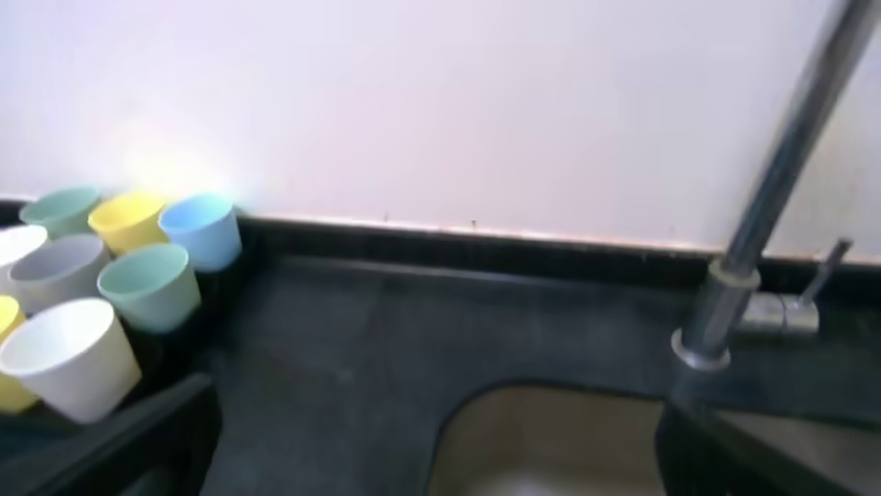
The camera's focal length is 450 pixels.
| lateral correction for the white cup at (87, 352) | left |
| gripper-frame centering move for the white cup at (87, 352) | left: 26.5 cm, down: 14.7 cm |
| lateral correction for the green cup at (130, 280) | left |
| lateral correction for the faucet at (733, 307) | right |
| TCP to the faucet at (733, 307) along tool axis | 23.2 cm |
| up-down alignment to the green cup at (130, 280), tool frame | down: 14.5 cm |
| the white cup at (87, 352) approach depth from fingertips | 18.3 cm |
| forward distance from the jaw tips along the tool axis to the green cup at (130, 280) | 28.1 cm |
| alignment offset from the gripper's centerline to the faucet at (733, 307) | right: 23.3 cm, down: 13.4 cm |
